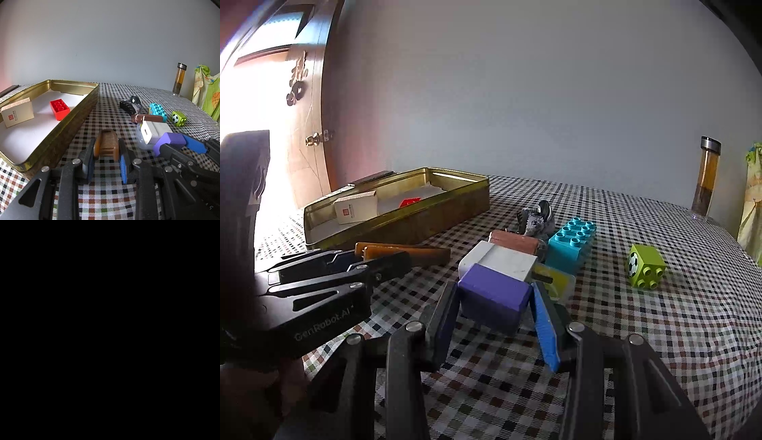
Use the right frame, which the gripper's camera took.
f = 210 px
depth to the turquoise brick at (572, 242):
17 cm
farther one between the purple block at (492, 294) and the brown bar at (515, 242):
the brown bar
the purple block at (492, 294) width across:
4 cm
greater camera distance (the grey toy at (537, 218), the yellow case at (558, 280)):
the grey toy
